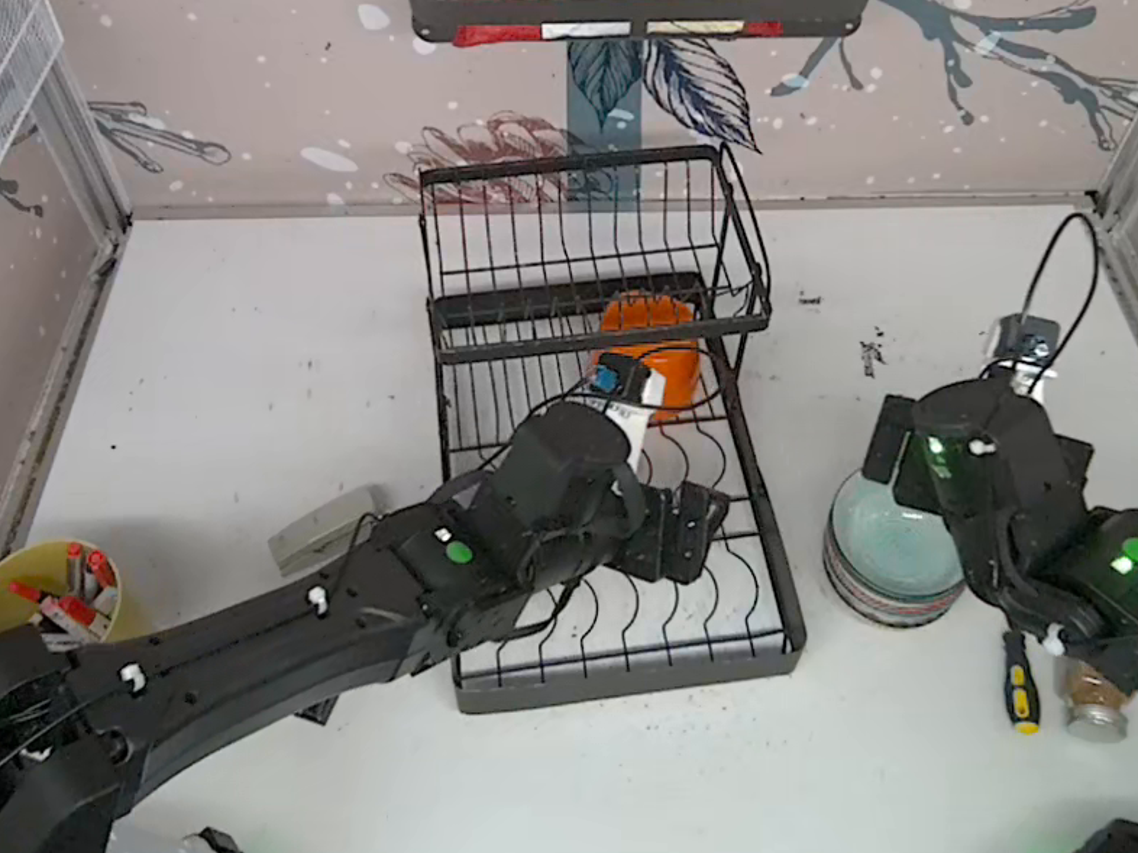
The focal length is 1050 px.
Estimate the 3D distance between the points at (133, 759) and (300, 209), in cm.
89.2
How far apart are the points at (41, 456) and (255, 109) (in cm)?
42.9
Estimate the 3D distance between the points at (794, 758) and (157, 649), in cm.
56.1
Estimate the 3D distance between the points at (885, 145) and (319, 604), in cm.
91.9
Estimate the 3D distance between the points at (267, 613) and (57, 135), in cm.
83.4
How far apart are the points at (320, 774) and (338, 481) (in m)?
0.262
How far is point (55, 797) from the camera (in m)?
0.414
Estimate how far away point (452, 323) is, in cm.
108.7
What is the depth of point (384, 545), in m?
0.584
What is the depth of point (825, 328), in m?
1.128
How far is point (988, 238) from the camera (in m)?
1.205
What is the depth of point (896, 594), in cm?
81.2
